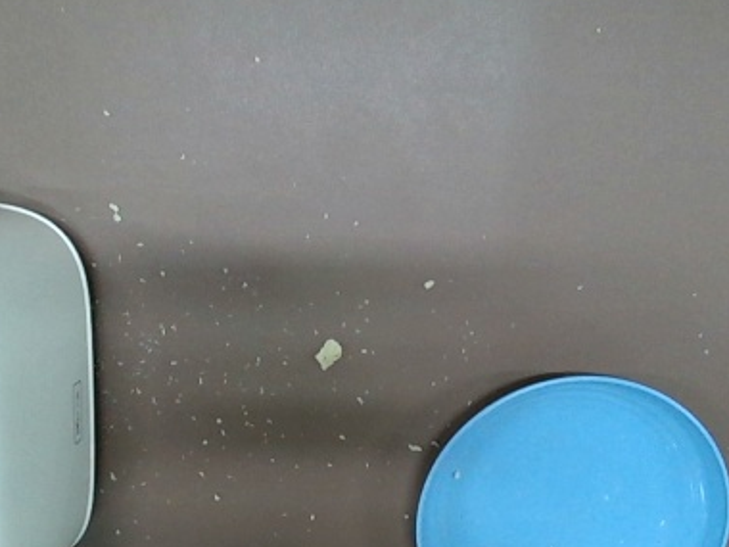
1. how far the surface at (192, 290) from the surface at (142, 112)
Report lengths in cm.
10.8
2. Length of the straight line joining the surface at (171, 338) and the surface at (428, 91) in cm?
21.3
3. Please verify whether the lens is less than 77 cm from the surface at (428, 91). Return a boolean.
True
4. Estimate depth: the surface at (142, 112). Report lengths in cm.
43.5
